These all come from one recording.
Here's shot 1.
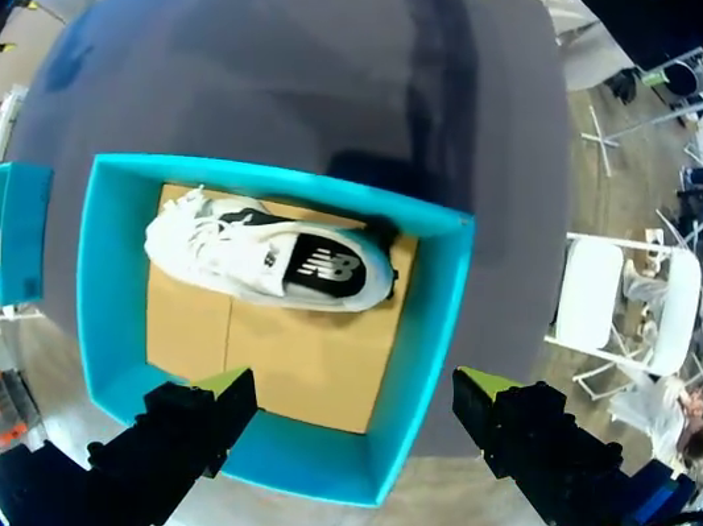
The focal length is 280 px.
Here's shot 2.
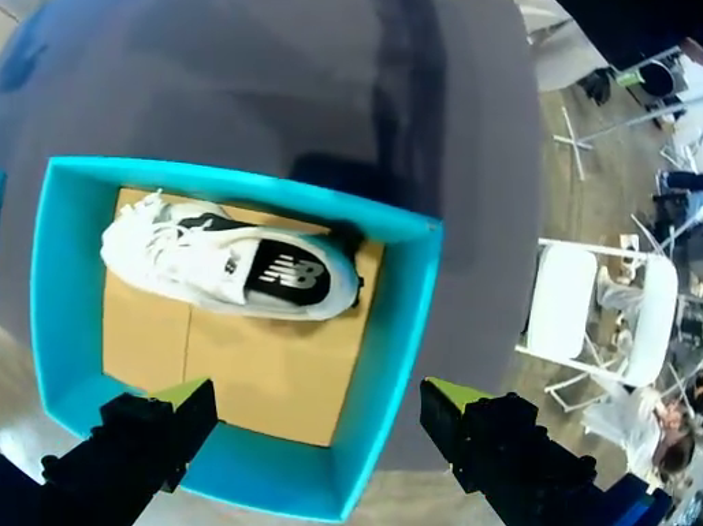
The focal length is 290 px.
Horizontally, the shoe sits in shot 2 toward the left.
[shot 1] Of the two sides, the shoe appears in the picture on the left.
